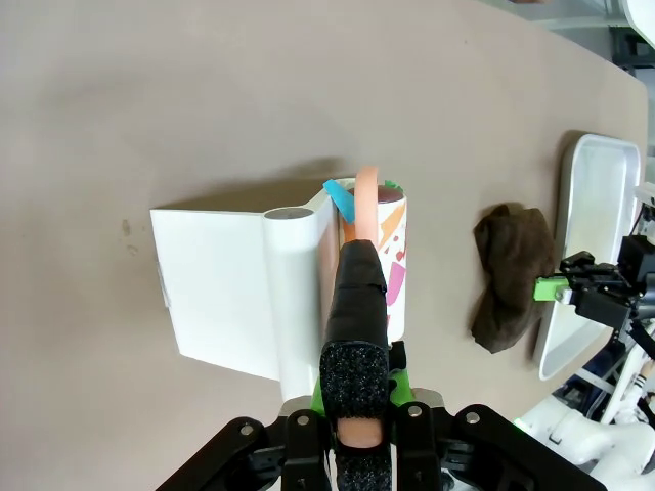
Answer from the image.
(1) Depth estimate for the spot at pixel (200, 163), please.
Solution: 0.215 m.
(2) Estimate the true distance between the spot at pixel (353, 23) and the spot at pixel (19, 238).
Solution: 0.265 m.
(3) Tell me: the spot at pixel (344, 65) or the spot at pixel (560, 274), which is nearer the camera?
Solution: The spot at pixel (344, 65).
(4) Ranking the spot at pixel (19, 238) and the spot at pixel (357, 382) by distance from the camera, which comes out farther?
Solution: The spot at pixel (19, 238).
